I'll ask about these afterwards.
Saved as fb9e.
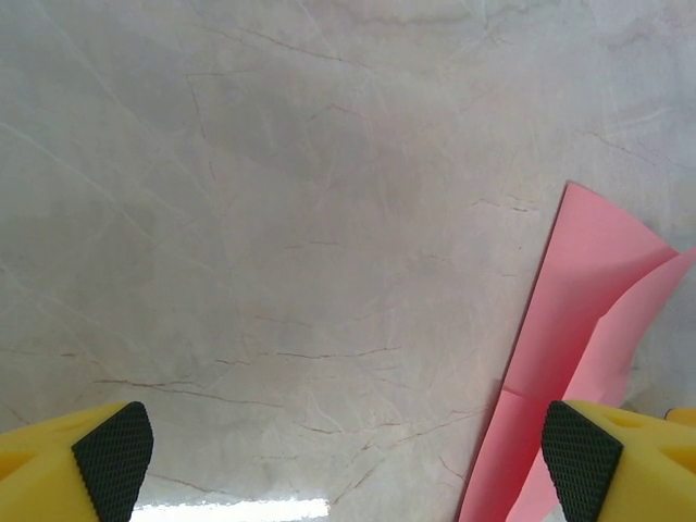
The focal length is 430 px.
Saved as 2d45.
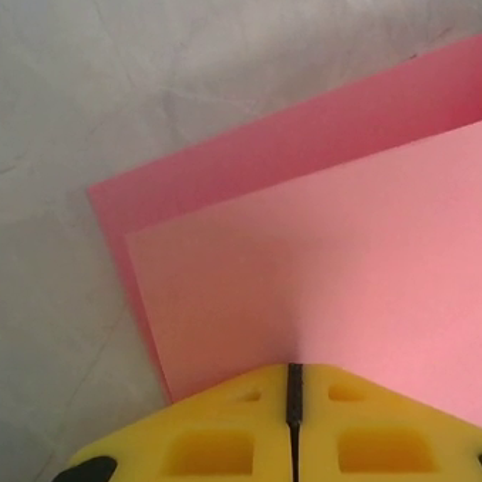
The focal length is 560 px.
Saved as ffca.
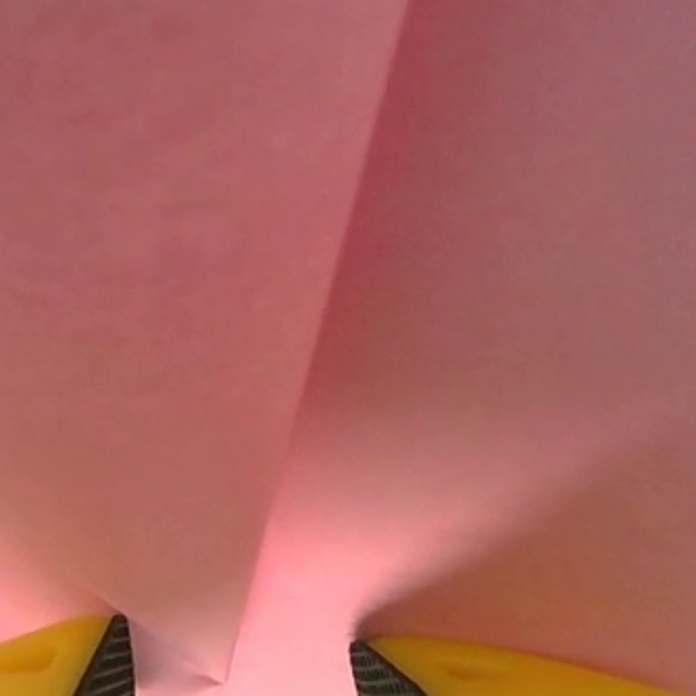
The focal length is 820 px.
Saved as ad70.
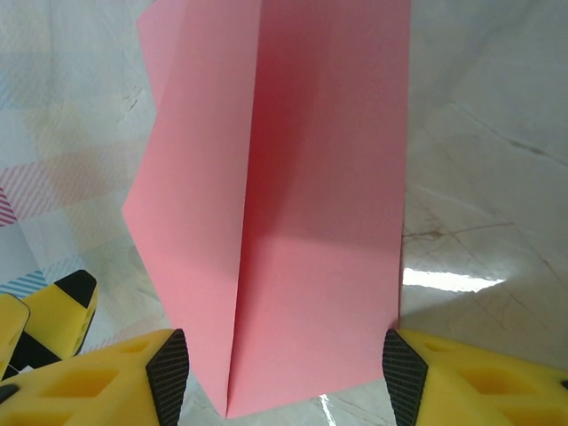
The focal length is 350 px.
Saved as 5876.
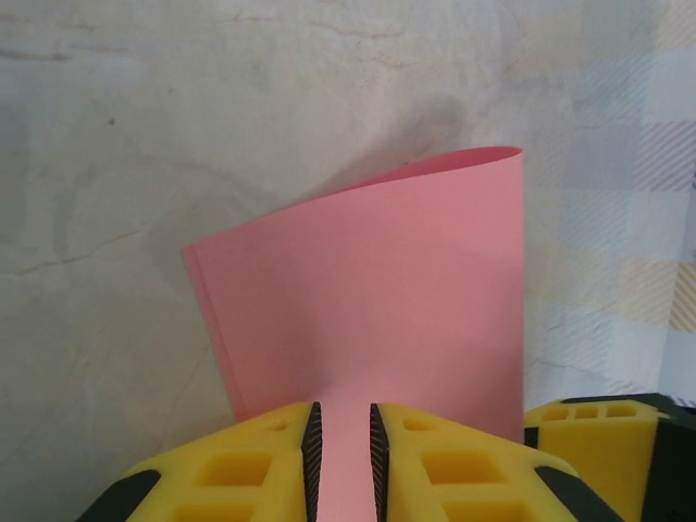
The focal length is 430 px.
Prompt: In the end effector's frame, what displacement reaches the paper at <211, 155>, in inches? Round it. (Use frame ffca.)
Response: 0 inches to the left, 2 inches up, 0 inches back

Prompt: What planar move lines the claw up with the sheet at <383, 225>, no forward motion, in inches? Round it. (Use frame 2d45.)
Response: 1 inch to the right, 1 inch up

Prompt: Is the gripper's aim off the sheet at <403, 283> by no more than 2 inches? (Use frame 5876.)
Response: yes

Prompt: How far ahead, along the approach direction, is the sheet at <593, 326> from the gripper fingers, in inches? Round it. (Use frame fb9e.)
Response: 4 inches

